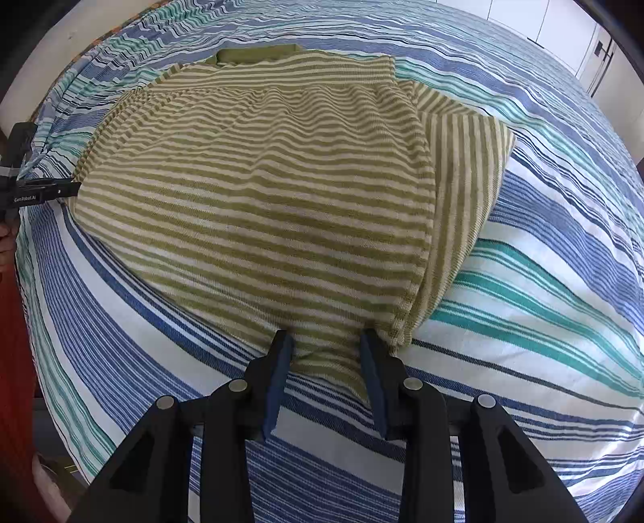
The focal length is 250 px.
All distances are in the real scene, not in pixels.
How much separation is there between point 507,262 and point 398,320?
0.065m

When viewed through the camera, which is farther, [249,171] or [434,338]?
[249,171]

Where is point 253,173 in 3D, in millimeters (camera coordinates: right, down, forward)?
(-38, -55, 122)

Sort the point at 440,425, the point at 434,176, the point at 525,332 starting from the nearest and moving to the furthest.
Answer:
the point at 440,425
the point at 525,332
the point at 434,176

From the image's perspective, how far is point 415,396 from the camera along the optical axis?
0.064 meters

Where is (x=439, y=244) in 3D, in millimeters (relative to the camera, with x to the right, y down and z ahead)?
(53, -14, 104)

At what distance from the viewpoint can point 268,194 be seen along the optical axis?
0.381 ft

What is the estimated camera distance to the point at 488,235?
0.104 m

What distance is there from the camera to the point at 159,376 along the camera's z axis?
0.305 ft

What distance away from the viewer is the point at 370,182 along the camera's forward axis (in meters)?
0.114

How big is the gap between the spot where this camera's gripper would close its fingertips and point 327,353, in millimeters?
28

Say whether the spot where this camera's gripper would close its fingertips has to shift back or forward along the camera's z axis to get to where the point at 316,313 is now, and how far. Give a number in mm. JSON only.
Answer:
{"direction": "back", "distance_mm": 26}

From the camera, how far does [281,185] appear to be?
0.117 metres

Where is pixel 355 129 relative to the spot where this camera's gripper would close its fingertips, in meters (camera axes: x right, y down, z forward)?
(0.018, -0.125, 0.003)

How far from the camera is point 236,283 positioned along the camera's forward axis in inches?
4.28

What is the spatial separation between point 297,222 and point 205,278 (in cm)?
5.2

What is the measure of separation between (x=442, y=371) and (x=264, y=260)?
90 millimetres

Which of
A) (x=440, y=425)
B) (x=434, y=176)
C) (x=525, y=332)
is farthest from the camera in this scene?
(x=434, y=176)

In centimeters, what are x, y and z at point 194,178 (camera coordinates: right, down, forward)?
(-7.8, -5.8, 12.6)

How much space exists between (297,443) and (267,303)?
0.063m

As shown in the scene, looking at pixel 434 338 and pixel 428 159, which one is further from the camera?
pixel 428 159

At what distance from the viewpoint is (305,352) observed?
10.3 cm

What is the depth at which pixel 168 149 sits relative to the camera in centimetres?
14.3

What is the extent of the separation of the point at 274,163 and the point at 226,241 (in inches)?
1.99

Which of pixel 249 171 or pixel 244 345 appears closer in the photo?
pixel 244 345

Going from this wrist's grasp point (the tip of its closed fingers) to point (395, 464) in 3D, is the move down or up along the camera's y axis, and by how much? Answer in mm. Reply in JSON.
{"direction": "down", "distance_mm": 41}
